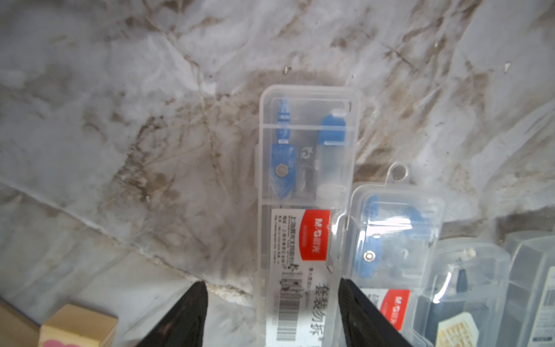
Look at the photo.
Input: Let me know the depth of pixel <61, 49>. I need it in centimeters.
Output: Around 8.6 centimeters.
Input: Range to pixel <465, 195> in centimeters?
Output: The depth is 10.4 centimeters.
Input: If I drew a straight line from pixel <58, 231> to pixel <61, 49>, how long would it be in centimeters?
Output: Close to 8.5 centimeters.
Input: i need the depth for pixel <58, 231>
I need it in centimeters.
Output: I'd estimate 10.5 centimeters.
